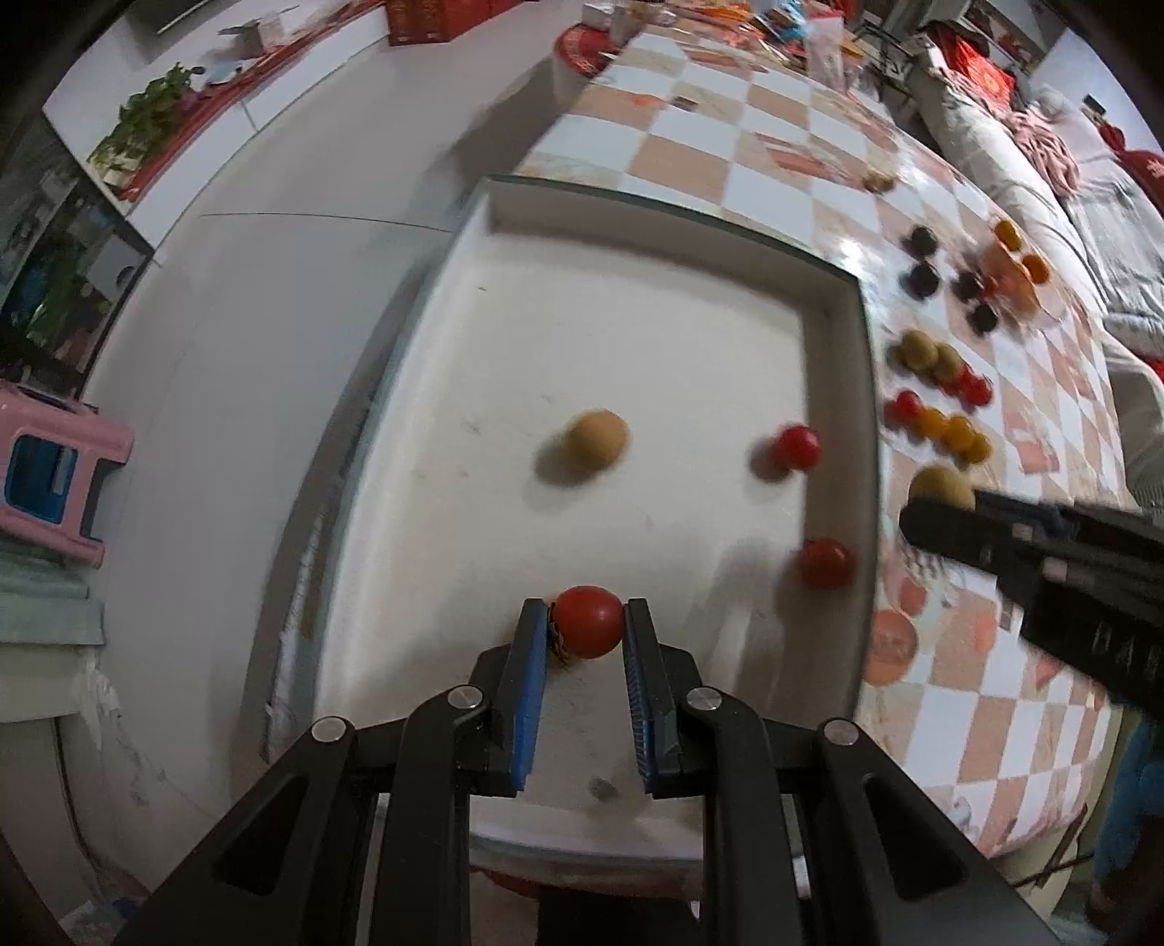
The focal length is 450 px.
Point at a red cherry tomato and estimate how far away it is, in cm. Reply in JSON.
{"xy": [590, 620], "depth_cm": 11.5}
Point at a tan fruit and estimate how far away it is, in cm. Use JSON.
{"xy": [590, 444], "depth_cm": 16.9}
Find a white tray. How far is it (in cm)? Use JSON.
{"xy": [655, 292], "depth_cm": 21.6}
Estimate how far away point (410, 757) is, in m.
0.062
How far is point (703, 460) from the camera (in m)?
0.196
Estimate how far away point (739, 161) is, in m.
0.255
